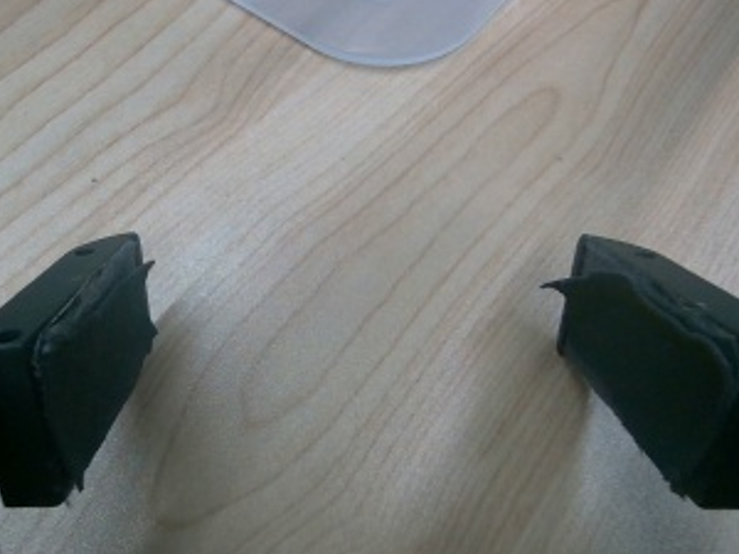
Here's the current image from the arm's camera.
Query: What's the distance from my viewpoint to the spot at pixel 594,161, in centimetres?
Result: 12.5
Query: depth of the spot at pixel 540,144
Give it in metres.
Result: 0.126
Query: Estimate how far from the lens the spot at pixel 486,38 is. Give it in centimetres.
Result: 13.9
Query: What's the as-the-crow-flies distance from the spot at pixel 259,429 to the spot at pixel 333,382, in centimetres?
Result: 1.6
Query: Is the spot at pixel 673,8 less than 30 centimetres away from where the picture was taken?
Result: Yes
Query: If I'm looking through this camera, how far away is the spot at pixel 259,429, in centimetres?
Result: 9.4
